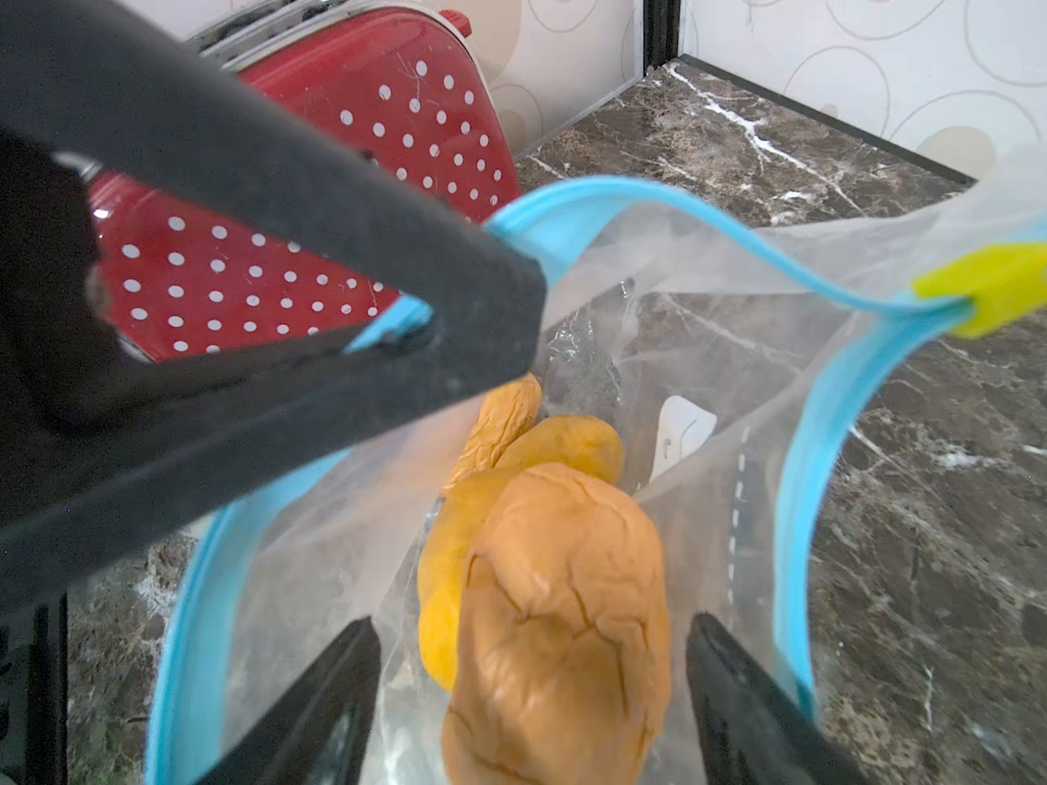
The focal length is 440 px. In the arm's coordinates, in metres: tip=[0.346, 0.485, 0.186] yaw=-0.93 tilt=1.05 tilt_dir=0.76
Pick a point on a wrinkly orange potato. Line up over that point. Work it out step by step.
Wrinkly orange potato: pixel (564, 681)
Going straight down, the gripper lands at: (535, 643)
Error right in the picture: about 0.006 m
Error up in the picture: about -0.007 m
Picture right, in the arm's axes = (cos(yaw), sin(yaw)) = (cos(-0.93), sin(-0.93)) = (0.598, -0.802)
Picture up, in the arm's axes = (-sin(yaw), cos(yaw)) = (0.802, 0.598)
Move = error right * picture right + error up * picture up = 0.006 * (0.598, -0.802) + (-0.007) * (0.802, 0.598) = (-0.002, -0.009) m
Target = tip + move = (0.346, 0.485) + (-0.002, -0.009) = (0.344, 0.476) m
Distance to move = sqrt((-0.002)^2 + (-0.009)^2) = 0.009 m
Lined up before moving (within 0.02 m)? 0.009 < 0.02, so yes
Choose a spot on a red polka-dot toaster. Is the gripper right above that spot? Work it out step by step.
Red polka-dot toaster: pixel (368, 69)
Going straight down, the gripper lands at: (535, 643)
Error right in the picture: about -0.080 m
Error up in the picture: about 0.237 m
Picture right, in the arm's axes = (cos(yaw), sin(yaw)) = (cos(-0.93), sin(-0.93)) = (0.598, -0.802)
Picture up, in the arm's axes = (-sin(yaw), cos(yaw)) = (0.802, 0.598)
Move = error right * picture right + error up * picture up = -0.080 * (0.598, -0.802) + 0.237 * (0.802, 0.598) = (0.142, 0.206) m
Target = tip + move = (0.346, 0.485) + (0.142, 0.206) = (0.488, 0.691) m
Distance to move = sqrt(0.142^2 + 0.206^2) = 0.250 m
Lined up (within 0.02 m)? 0.250 >= 0.02, so no
